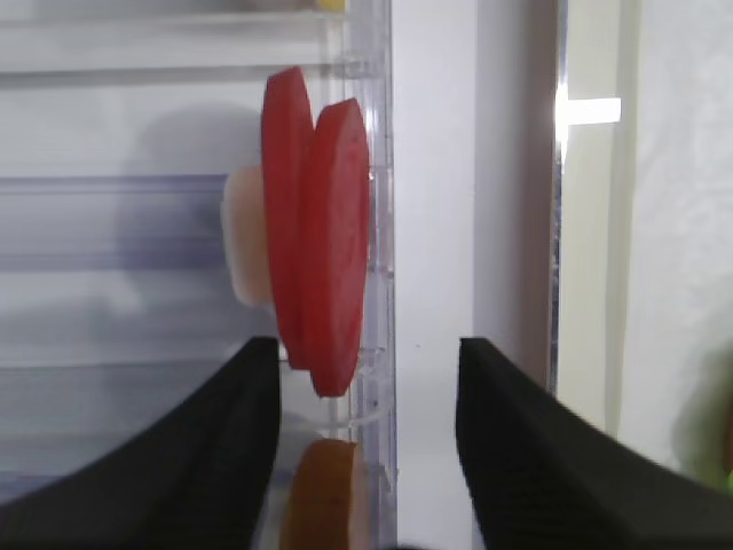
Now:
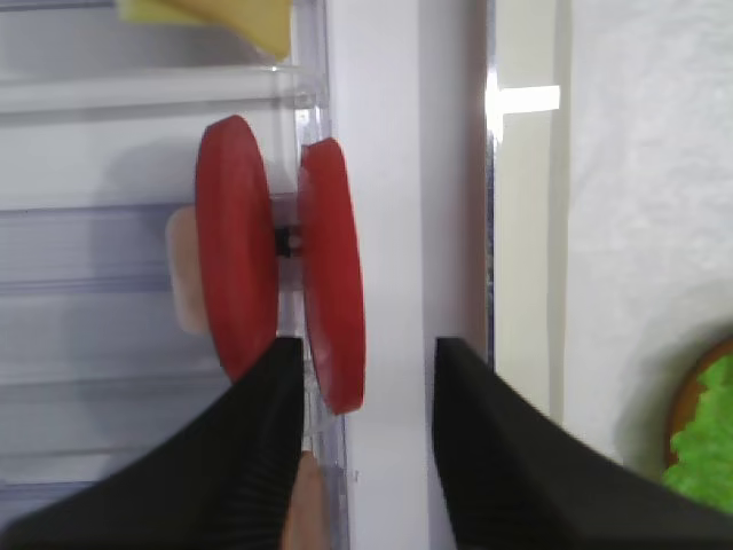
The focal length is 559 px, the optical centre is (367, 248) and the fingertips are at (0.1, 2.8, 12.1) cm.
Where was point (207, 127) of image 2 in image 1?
[270, 78]
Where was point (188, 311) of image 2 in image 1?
[245, 280]
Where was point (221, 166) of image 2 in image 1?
[291, 117]
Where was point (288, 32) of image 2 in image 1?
out of view
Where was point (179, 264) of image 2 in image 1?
[236, 228]
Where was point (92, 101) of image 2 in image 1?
[124, 62]
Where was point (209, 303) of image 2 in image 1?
[273, 269]
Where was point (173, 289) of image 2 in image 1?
[227, 257]
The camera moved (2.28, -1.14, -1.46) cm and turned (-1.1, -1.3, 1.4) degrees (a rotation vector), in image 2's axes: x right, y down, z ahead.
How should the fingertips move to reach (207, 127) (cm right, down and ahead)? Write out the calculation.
Match in image 1: (270, 78)
Lens distortion: small
Corrected for the turn = (270, 78) rotated by (1.1, 1.3, -1.4) degrees = (278, 69)
Parallax in x = 278 - 207 = 71 px
Pixels from centre = 278 - 367 = -89 px
Depth = (focal length * move right - pixels from centre * move ahead) / parallax = (559 * 2.28 - (-89) * (-1.46)) / 71 = (1274.52 - 129.94) / 71 = 1144.58 / 71 = 16.1 cm
Right of the camera = (x - centre x) * depth / focal length = (207 - 367) * 16.1 / 559 = -4.6 cm
Down from the camera = (y - centre y) * depth / focal length = (127 - 248) * 16.1 / 559 = -3.5 cm
From the fingertips = (right, down, depth) - fingertips = (-4.6, -3.5, 16.1) - (0.1, 2.8, 12.1) = (-4.7, -6.3, 4.0) cm
Would the fingertips close on that exact spot? no
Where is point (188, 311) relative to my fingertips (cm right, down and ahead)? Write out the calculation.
Match in image 1: (245, 280)
Lens distortion: small
Corrected for the turn = (245, 280) rotated by (1.1, 1.3, -1.4) degrees = (259, 272)
Parallax in x = 259 - 188 = 71 px
Pixels from centre = 259 - 367 = -108 px
Depth = (focal length * move right - pixels from centre * move ahead) / parallax = (559 * 2.28 - (-108) * (-1.46)) / 71 = (1274.52 - 157.68) / 71 = 1116.84 / 71 = 15.7 cm
Right of the camera = (x - centre x) * depth / focal length = (188 - 367) * 15.7 / 559 = -5.0 cm
Down from the camera = (y - centre y) * depth / focal length = (311 - 248) * 15.7 / 559 = 1.8 cm
From the fingertips = (right, down, depth) - fingertips = (-5.0, 1.8, 15.7) - (0.1, 2.8, 12.1) = (-5.1, -1.0, 3.6) cm
Would the fingertips close on that exact spot? no
